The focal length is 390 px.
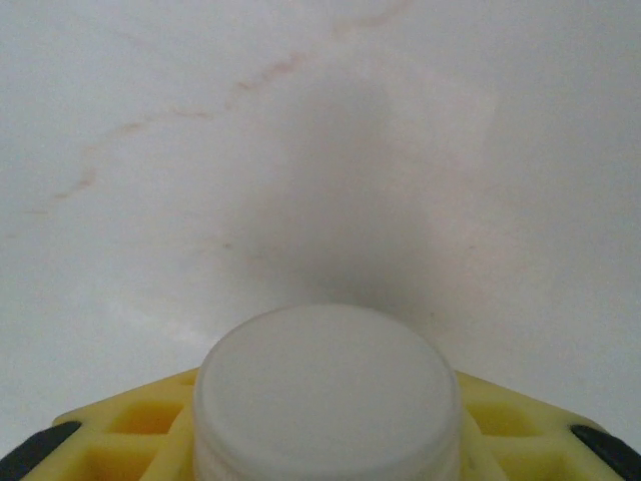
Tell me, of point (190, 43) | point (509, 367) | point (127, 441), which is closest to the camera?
point (127, 441)

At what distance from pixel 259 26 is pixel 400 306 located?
8.6cm

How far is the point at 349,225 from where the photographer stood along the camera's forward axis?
0.367 feet

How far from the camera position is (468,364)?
12.3 cm

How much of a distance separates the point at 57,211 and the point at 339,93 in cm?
8.8

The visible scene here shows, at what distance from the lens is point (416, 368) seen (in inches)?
2.76

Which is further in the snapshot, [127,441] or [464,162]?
[464,162]

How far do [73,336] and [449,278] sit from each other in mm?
119

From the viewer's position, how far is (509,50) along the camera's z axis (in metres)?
0.097

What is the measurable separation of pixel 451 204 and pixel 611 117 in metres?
0.046

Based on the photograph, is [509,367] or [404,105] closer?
[404,105]

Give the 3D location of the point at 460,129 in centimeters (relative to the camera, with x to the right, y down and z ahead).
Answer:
(3.7, -2.9, 10.3)

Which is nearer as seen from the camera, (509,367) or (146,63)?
(146,63)

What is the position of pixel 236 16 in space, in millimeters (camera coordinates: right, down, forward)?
(-20, -56, 97)

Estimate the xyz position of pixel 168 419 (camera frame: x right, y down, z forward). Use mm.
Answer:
(-28, 33, 72)

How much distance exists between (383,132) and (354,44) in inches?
0.90

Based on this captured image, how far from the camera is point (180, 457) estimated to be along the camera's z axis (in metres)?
0.056

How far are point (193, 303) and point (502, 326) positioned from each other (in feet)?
0.309

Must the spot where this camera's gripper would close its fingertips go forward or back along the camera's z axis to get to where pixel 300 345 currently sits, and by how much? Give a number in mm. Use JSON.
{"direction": "back", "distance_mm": 20}

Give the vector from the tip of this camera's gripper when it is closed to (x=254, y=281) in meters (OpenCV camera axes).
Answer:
(-0.020, -0.022, 0.024)

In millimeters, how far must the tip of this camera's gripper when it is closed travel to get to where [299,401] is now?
32

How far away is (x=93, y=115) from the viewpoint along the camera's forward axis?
0.106 meters

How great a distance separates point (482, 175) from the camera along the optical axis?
0.106 meters

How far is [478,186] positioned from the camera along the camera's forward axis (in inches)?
4.22

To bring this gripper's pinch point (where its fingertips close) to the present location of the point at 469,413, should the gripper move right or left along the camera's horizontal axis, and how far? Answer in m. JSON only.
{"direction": "right", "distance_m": 0.026}

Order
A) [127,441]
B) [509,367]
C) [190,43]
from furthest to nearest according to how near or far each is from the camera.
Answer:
[509,367], [190,43], [127,441]

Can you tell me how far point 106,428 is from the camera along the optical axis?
63 mm
